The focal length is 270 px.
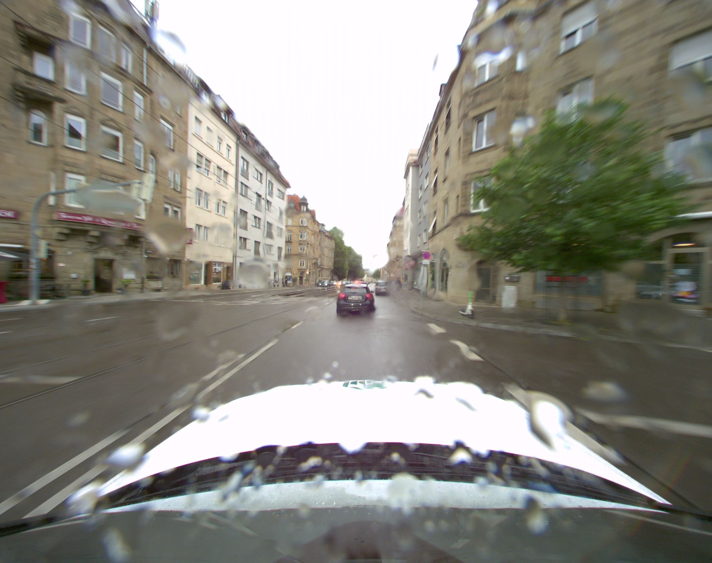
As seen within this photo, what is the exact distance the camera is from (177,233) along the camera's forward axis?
79.3 ft

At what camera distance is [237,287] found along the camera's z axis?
34777mm

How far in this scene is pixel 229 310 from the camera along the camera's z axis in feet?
42.8

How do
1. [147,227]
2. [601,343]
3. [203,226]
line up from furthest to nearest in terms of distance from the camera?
[203,226]
[147,227]
[601,343]

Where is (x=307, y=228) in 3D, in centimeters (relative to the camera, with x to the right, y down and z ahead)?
(-1346, -1275, 6726)

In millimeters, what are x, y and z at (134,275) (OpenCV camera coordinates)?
(-17042, -301, 20040)

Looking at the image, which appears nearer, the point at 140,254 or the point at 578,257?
the point at 578,257

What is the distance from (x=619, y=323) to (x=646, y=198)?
4262 millimetres

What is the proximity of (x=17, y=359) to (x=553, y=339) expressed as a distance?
11.5 metres

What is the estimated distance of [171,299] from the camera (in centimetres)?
2011

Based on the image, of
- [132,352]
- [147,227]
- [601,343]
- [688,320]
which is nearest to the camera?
[132,352]

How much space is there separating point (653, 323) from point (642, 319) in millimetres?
966

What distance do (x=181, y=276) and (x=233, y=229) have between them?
34.3 feet

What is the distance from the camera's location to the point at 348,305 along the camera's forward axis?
11740 mm

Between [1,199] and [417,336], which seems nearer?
[417,336]

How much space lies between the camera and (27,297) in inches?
621

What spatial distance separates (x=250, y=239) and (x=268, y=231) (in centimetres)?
704

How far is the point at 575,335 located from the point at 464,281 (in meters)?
9.17

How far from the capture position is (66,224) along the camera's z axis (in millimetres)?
16114

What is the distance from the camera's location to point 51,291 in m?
15.8

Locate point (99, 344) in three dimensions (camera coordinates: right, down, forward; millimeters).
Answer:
(-6048, 1465, 6161)

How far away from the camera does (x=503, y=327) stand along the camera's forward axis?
8.42m

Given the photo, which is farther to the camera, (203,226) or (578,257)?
(203,226)
